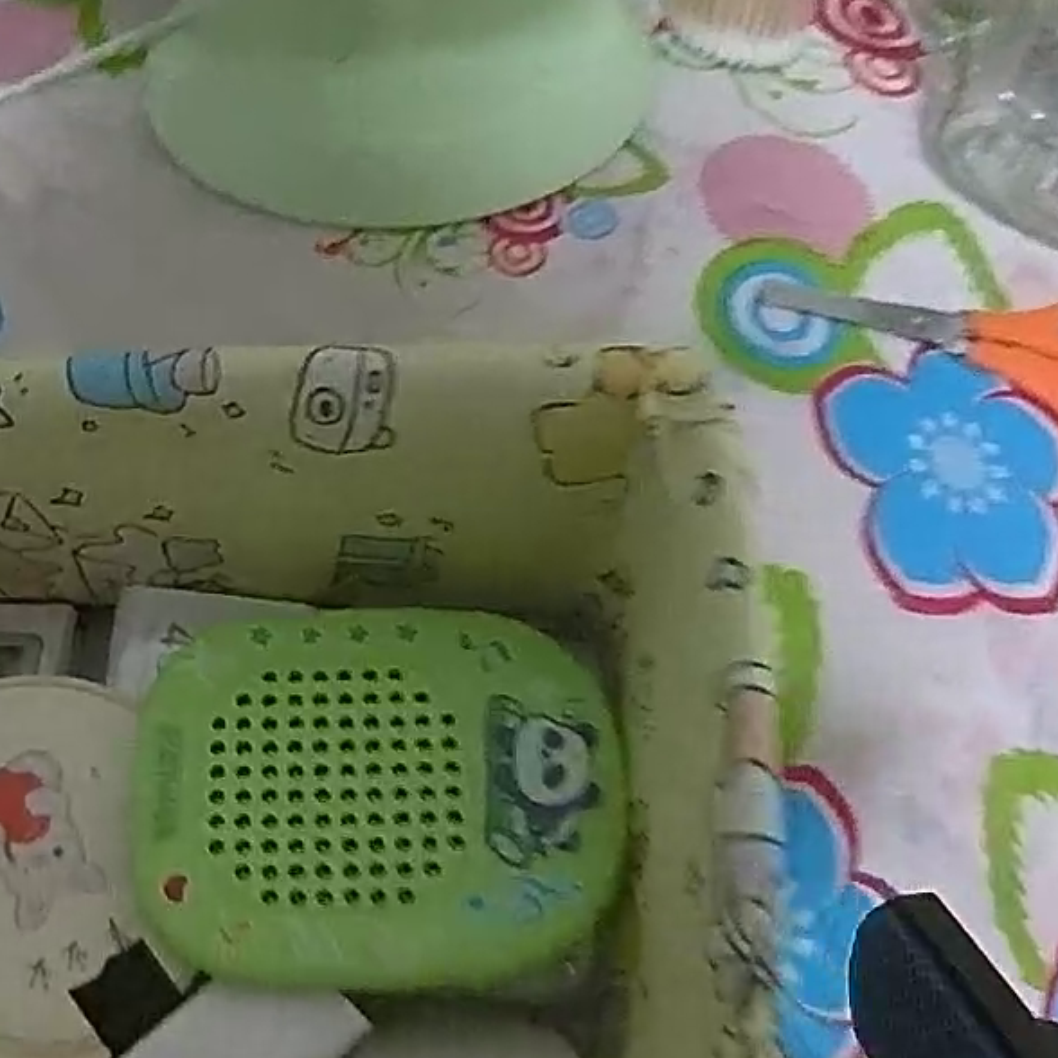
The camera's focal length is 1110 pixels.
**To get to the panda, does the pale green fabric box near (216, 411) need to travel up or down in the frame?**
down

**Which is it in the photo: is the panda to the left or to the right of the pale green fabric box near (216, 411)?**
right

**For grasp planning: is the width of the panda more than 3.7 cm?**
no

